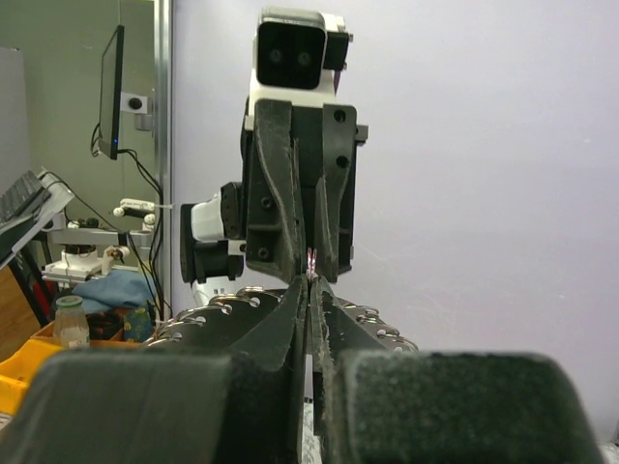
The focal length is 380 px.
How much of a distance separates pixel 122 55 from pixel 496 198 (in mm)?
705

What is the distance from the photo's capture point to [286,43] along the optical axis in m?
0.226

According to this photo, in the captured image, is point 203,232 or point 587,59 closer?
point 203,232

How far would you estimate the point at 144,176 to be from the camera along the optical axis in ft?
2.506

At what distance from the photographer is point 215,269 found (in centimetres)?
57.7

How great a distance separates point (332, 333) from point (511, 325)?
0.822m

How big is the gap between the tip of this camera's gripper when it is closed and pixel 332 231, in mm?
37

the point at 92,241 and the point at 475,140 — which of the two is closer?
the point at 475,140

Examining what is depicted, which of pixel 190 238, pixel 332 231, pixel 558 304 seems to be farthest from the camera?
pixel 558 304

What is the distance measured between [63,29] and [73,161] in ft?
2.585

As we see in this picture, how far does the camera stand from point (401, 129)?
726 mm

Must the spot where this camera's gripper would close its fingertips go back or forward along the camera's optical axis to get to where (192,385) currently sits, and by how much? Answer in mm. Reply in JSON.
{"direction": "back", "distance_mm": 117}

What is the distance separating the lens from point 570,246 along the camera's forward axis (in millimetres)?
735

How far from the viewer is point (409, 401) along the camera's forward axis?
0.103ft

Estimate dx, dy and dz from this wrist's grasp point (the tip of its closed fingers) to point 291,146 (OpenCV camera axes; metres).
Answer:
(-0.012, -0.070, 0.068)

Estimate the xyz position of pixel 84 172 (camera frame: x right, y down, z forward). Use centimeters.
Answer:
(-148.7, -41.6, 244.4)

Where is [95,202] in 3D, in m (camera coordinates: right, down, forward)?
(-1.433, -0.223, 2.473)

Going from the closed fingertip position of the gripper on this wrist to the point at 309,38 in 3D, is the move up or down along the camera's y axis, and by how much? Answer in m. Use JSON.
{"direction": "up", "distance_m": 0.137}

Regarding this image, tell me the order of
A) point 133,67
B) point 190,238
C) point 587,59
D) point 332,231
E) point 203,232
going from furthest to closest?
point 133,67, point 587,59, point 190,238, point 203,232, point 332,231

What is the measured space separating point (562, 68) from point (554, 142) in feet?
0.427

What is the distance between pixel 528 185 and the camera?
721 mm

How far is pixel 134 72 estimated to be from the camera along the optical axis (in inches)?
89.75

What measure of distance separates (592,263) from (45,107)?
114.15 inches

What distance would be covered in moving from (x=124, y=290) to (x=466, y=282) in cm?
86.8

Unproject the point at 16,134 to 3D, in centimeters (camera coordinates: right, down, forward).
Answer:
(-180.3, -61.9, 227.9)

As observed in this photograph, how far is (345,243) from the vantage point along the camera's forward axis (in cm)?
23.2
